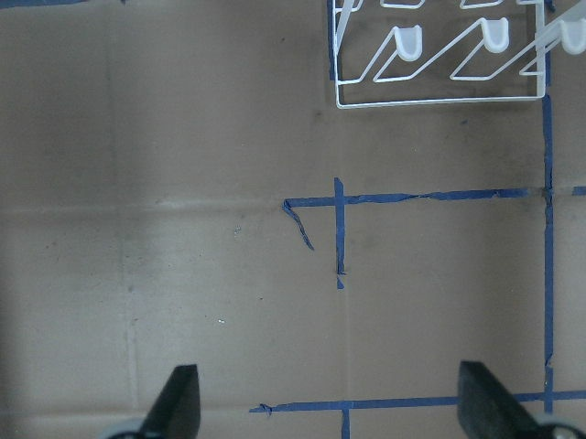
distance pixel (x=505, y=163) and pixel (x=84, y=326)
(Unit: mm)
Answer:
518 mm
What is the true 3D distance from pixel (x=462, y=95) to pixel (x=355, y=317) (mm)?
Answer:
279 mm
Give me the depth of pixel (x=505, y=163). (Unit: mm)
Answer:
481 mm
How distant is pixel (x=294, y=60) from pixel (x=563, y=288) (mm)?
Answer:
403 mm
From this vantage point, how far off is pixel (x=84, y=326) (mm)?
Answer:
493 mm
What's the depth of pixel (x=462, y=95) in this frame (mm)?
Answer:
476 mm
